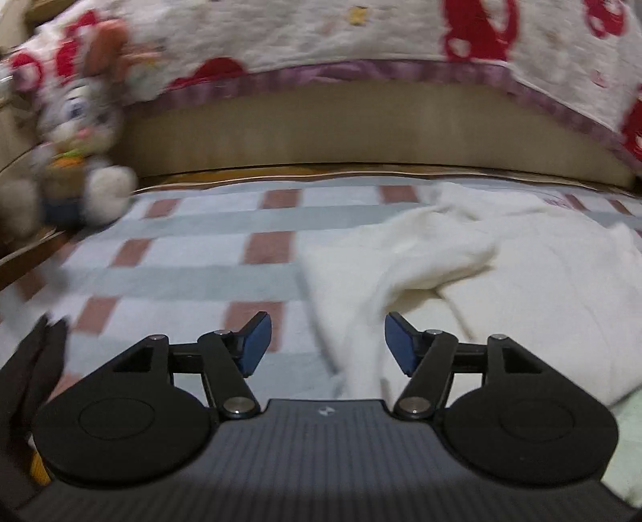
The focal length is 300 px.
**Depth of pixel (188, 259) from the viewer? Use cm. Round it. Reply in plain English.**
Relative to the camera, pixel (188, 259) sits at a depth of 40 cm.

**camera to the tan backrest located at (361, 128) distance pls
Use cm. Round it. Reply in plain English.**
The depth of the tan backrest located at (361, 128) is 56 cm.

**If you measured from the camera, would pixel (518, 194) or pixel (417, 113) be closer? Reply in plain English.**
Of pixel (518, 194) and pixel (417, 113), the one in front from the camera's view is pixel (518, 194).

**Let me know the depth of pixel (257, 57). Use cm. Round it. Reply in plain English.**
The distance between the lens and pixel (257, 57) is 46 cm.

